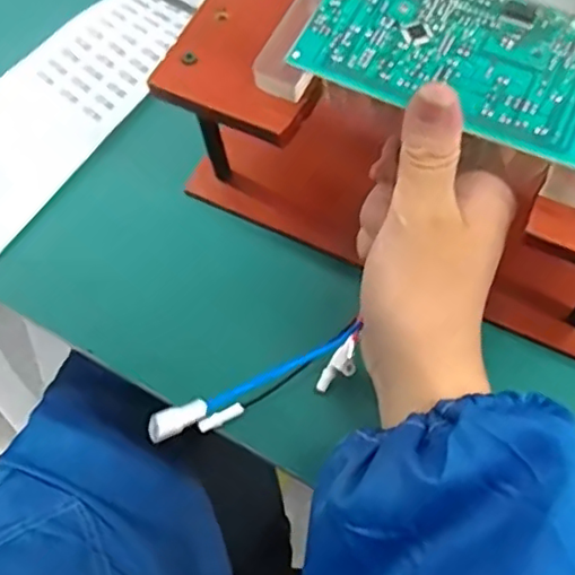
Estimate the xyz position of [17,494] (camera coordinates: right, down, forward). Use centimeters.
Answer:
(-19.4, 14.9, 49.3)

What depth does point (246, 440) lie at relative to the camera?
34.3 cm

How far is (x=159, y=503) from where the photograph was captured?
0.47 meters

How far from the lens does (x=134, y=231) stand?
40.7 cm

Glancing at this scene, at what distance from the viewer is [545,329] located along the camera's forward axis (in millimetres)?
348

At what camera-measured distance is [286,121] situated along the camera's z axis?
30.3 centimetres

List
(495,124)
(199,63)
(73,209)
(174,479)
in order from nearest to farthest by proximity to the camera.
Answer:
1. (495,124)
2. (199,63)
3. (73,209)
4. (174,479)

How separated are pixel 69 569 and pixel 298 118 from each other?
343mm

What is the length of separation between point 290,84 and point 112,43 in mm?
195

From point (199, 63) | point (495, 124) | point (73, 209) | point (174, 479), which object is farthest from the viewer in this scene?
point (174, 479)

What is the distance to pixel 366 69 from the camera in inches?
11.27

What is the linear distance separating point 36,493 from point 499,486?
14.22 inches

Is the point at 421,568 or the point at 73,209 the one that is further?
the point at 73,209

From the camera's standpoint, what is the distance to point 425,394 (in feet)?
0.88

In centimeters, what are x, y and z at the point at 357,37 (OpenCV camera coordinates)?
(3.0, -10.5, 29.3)

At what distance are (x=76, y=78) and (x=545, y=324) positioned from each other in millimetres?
306

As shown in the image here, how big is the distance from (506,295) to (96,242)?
232 mm

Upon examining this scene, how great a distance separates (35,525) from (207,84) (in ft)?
1.09

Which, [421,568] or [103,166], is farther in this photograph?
[103,166]

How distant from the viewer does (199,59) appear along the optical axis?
1.046 feet

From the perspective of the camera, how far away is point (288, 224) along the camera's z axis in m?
0.41

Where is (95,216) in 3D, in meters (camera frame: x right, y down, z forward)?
(-0.111, -0.041, 0.404)

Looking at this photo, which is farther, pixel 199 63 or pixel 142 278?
pixel 142 278
